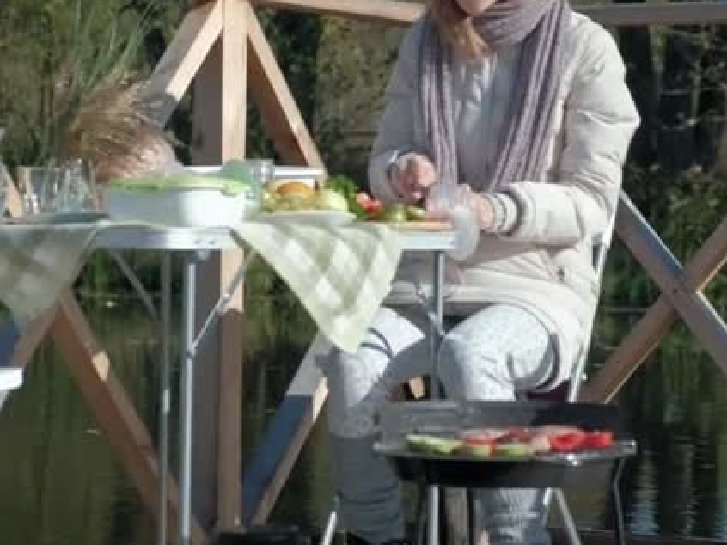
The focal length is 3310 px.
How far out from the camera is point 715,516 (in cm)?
898

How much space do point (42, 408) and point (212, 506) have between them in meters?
6.26

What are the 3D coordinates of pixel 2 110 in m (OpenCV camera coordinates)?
(-2.27, -1.02, 20.84)

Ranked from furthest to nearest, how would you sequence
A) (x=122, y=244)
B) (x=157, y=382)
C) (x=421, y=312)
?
(x=157, y=382)
(x=421, y=312)
(x=122, y=244)

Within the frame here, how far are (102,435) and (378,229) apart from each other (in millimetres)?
6680

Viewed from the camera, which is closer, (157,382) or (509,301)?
(509,301)

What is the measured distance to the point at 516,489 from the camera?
4581mm

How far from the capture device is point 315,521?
8.40m

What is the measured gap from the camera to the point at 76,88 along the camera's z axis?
198 inches

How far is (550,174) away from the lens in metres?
5.40

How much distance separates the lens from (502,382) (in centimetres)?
505

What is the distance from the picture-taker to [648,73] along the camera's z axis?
2770cm

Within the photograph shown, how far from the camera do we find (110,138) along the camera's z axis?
16.5 feet

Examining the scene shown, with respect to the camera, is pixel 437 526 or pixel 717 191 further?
pixel 717 191

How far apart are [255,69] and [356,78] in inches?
863

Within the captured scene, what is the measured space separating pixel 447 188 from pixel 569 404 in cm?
57

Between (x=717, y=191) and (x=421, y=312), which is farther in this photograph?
(x=717, y=191)

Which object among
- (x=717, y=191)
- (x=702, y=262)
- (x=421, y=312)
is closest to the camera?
(x=421, y=312)

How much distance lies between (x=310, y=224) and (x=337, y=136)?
72.3ft

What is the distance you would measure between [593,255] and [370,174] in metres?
0.42

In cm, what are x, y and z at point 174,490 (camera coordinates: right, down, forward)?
(-35, 40, 614)

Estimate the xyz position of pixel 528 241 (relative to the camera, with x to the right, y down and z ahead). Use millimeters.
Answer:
(261, -49, 5240)

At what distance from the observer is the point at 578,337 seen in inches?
208
